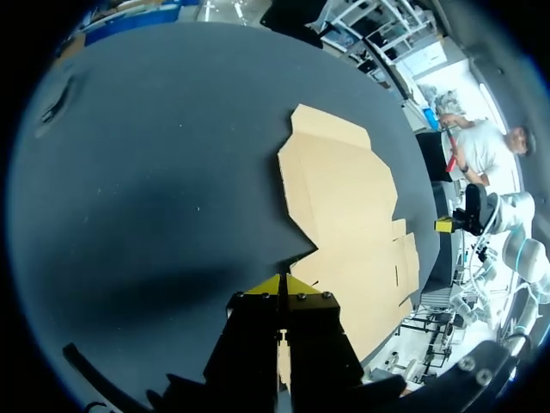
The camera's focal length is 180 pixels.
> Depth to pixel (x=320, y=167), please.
Somewhere near 22.1 centimeters.
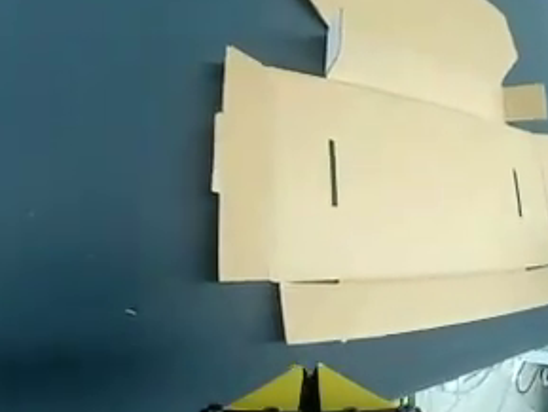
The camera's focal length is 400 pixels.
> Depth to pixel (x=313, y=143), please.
Somewhere near 25.8 centimeters.
